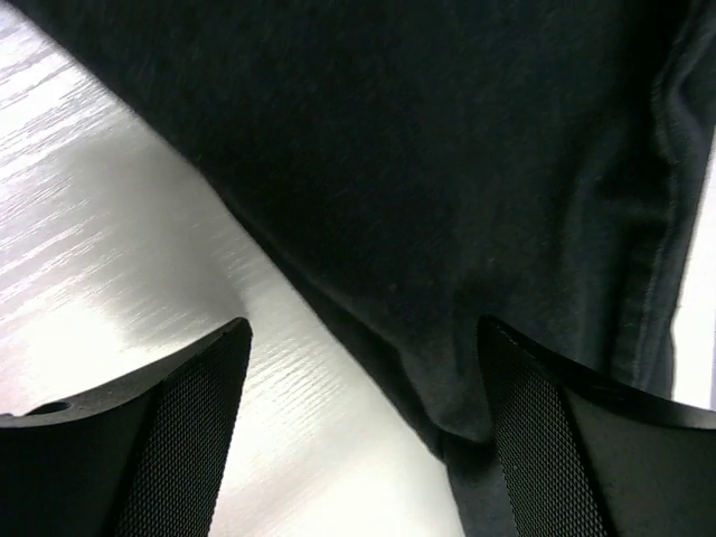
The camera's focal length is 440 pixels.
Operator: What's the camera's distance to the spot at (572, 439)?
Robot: approx. 8.2 centimetres
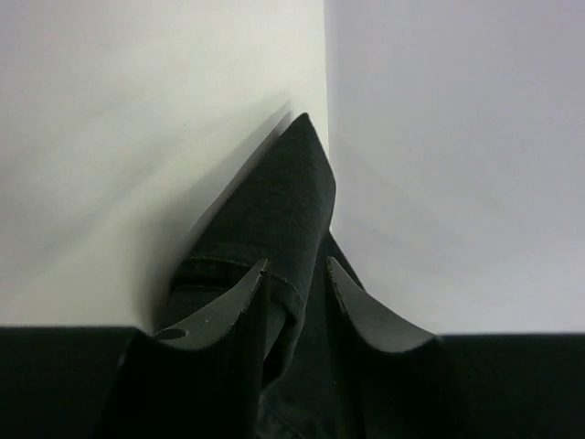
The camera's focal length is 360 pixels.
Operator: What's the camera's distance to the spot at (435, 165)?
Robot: approx. 41.1 centimetres
